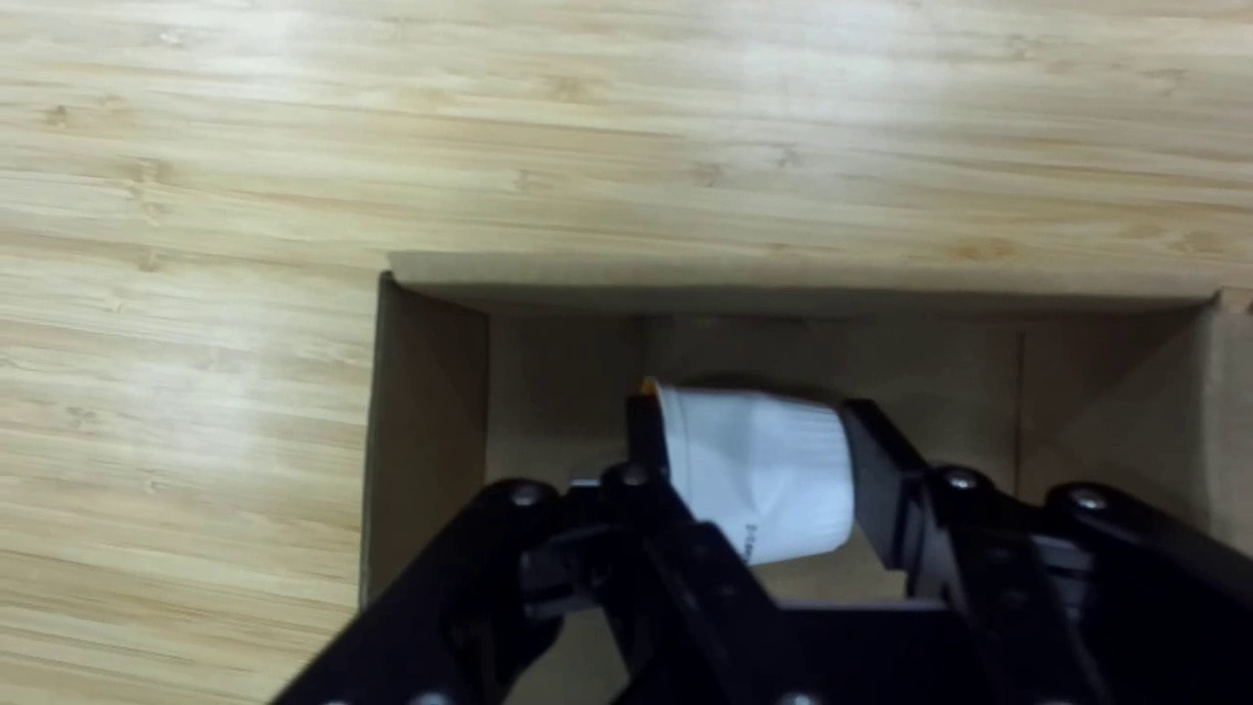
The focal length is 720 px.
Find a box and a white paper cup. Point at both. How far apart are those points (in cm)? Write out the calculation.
Box: at (1054, 378), depth ≈ 17.9 cm
White paper cup: at (755, 444), depth ≈ 15.8 cm
Gap across the image ≈ 8.0 cm
Depth gap = 17.9 − 15.8 = 2.1 cm
Total distance = √(gap across the image² + depth gap²) = √(8.0² + 2.1²) = 8.3 cm
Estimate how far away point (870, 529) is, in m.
0.15
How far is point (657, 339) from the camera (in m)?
0.20
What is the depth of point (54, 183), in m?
0.22
